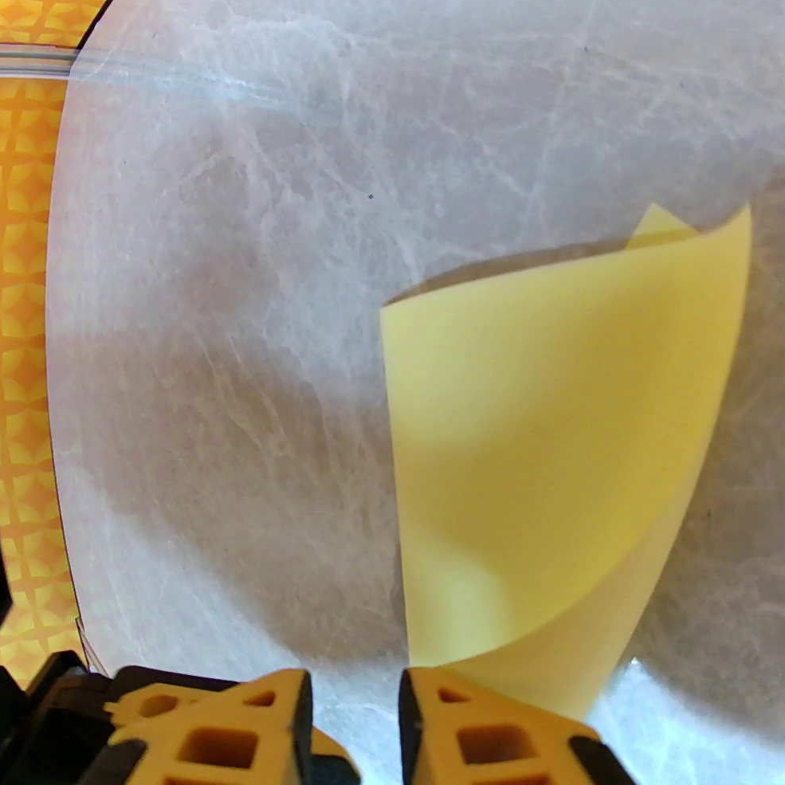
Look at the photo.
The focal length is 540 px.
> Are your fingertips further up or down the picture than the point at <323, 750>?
up
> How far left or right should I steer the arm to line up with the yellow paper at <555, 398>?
39 millimetres right
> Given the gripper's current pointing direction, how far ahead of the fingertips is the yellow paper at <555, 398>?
31 millimetres
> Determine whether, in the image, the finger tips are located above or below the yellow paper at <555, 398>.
below
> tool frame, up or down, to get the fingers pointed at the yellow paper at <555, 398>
up
